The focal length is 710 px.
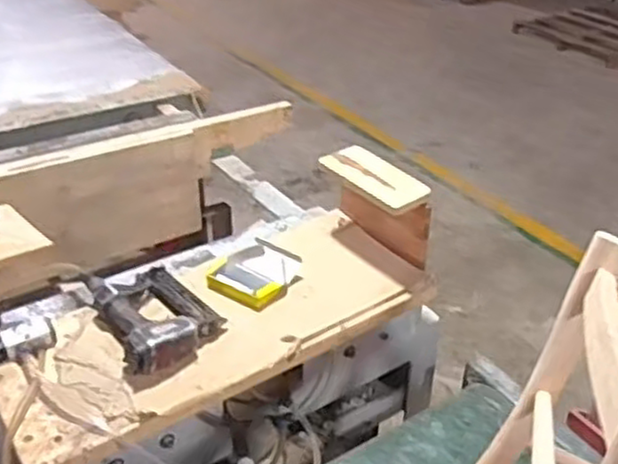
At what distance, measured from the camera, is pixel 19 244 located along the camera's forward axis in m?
1.64

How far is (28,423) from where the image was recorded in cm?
109.0

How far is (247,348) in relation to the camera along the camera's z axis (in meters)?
1.21

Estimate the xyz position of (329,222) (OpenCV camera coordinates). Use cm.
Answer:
(4.7, -2.0, 152.2)

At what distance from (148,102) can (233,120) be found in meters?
0.30

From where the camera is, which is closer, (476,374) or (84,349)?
(84,349)

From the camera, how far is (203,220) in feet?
7.28

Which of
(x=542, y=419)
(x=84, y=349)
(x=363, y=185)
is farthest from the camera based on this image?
(x=363, y=185)

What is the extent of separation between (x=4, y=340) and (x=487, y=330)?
183.9 centimetres

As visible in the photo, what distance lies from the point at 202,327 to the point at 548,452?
626mm

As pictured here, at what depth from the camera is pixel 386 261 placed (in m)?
1.36

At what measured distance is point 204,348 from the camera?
1.21m

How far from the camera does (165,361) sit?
1.15 m

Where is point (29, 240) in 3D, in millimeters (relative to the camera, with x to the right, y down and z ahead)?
(-623, 17, 1677)

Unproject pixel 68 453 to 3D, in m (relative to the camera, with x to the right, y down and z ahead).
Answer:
(-0.332, 0.309, 1.048)

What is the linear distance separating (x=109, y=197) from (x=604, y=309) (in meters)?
1.49

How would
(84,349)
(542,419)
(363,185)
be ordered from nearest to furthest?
(542,419) → (84,349) → (363,185)

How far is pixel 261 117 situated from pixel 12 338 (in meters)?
1.14

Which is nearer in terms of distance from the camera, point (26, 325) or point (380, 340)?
point (26, 325)

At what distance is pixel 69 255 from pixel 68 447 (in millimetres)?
943

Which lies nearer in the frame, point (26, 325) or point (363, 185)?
point (26, 325)

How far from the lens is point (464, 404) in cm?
131.9

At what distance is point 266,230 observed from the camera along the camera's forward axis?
1.55 metres
